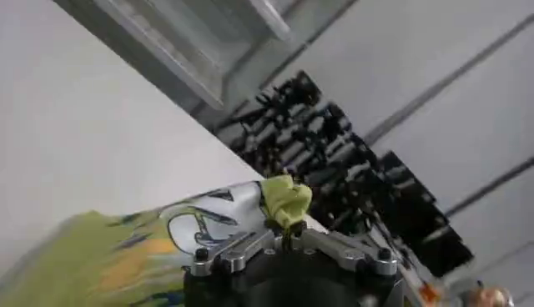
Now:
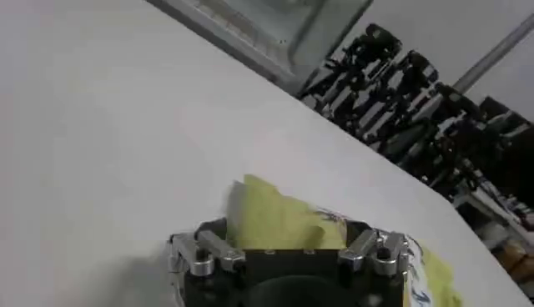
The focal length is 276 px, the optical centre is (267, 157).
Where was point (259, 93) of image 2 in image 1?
[170, 123]
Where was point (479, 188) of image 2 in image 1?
[374, 229]
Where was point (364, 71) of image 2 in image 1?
[290, 111]
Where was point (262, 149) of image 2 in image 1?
[152, 184]
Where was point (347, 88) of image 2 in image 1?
[272, 124]
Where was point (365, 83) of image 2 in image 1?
[289, 123]
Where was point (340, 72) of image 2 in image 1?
[269, 108]
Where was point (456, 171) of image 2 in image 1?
[359, 211]
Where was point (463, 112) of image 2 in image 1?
[367, 162]
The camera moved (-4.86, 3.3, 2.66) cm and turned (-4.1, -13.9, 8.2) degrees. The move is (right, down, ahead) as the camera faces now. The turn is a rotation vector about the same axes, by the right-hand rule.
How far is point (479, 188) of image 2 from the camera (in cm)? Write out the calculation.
In image 1: (374, 229)
Lens distortion: small
With the camera's turn undone = (374, 229) rotated by (4.1, 13.9, -8.2) degrees = (468, 194)
Parallax in x = 468 - 479 = -11 px
Pixels from centre = 468 - 267 = 201 px
Depth = (focal length * move right - pixels from centre * move ahead) / parallax = (276 * (-4.86) - 201 * 2.66) / (-11) = (-1341.36 - 534.66) / (-11) = -1876.02 / (-11) = 170.5 cm
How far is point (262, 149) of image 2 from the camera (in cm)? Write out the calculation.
In image 1: (152, 184)
Lens distortion: small
With the camera's turn undone = (152, 184) rotated by (4.1, 13.9, -8.2) degrees = (228, 173)
Parallax in x = 228 - 262 = -34 px
Pixels from centre = 228 - 267 = -39 px
Depth = (focal length * move right - pixels from centre * move ahead) / parallax = (276 * (-4.86) - (-39) * 2.66) / (-34) = (-1341.36 - (-103.74)) / (-34) = -1237.62 / (-34) = 36.4 cm
